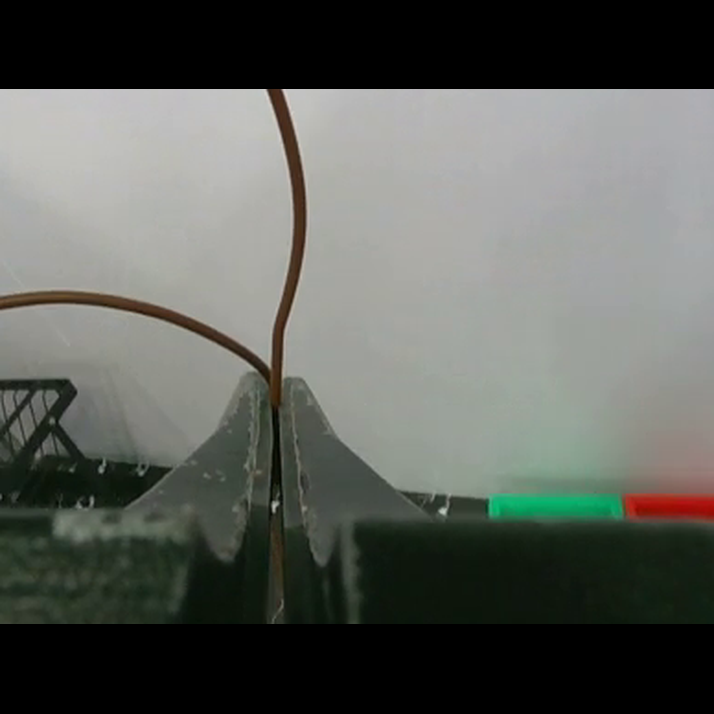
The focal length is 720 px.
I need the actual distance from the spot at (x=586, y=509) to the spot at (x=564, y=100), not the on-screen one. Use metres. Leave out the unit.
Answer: 0.399
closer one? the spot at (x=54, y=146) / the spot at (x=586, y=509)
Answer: spot at (x=54, y=146)
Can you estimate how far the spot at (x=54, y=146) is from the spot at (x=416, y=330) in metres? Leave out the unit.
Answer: 0.367
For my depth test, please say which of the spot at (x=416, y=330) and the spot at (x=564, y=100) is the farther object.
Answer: spot at (x=416, y=330)
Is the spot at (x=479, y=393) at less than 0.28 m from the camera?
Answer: nope
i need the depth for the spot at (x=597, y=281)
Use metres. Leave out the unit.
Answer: 0.580
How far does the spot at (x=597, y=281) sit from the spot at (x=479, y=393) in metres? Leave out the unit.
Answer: 0.173
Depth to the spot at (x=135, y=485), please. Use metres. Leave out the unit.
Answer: 0.921
